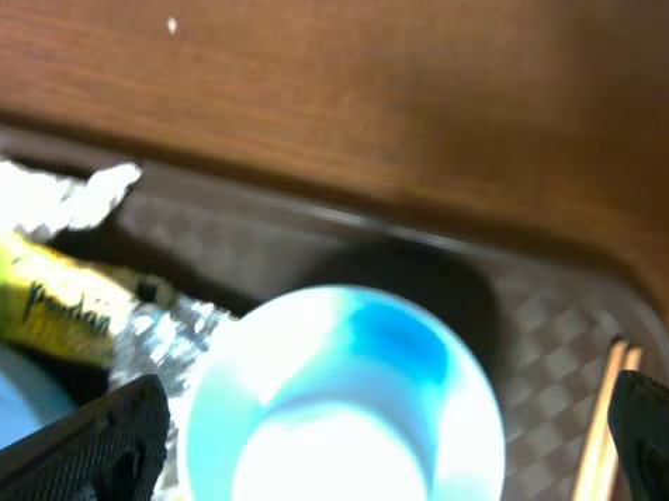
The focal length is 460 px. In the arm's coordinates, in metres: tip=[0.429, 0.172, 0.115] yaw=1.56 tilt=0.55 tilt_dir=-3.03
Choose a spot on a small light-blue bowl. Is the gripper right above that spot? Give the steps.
Small light-blue bowl: at (343, 409)
Going straight down, the gripper lands at: (390, 375)
Offset right in the image ~ -0.012 m
Offset up in the image ~ -0.007 m
Image right, in the arm's axes = (cos(yaw), sin(yaw)) = (cos(1.56), sin(1.56)) = (0.011, 1.000)
Image up, in the arm's axes = (-sin(yaw), cos(yaw)) = (-1.000, 0.011)
Move = offset right * image right + offset up * image up = -0.012 * (0.011, 1.000) + (-0.007) * (-1.000, 0.011) = (0.007, -0.012) m
Target = tip + move = (0.429, 0.172) + (0.007, -0.012) = (0.436, 0.160) m
Distance to move = sqrt(0.007**2 + (-0.012)**2) = 0.014 m
Lined up (within 0.02 m)? 0.014 < 0.02, so yes
